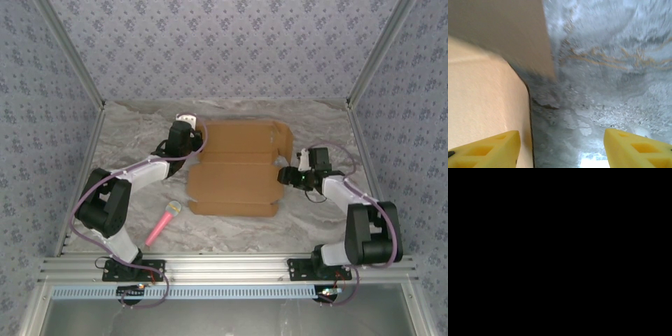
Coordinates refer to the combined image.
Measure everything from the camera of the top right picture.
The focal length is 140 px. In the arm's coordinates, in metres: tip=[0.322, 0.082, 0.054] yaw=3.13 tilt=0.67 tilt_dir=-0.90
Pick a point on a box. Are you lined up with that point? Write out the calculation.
Box: pixel (483, 105)
Going straight down, the gripper lands at: (582, 122)
Error right in the picture ≈ -0.124 m
Error up in the picture ≈ 0.015 m
Picture right, in the arm's axes = (cos(yaw), sin(yaw)) = (cos(3.13), sin(3.13)) = (-1.000, 0.012)
Picture up, in the arm's axes = (-sin(yaw), cos(yaw)) = (-0.012, -1.000)
Move = error right × picture right + error up × picture up = -0.124 × (-1.000, 0.012) + 0.015 × (-0.012, -1.000) = (0.124, -0.016) m
Goal = tip + move = (0.322, 0.082) + (0.124, -0.016) = (0.446, 0.066) m
Length of the move = √(0.124² + (-0.016)²) = 0.125 m
Lined up (within 0.02 m)? 0.125 ≥ 0.02, so no
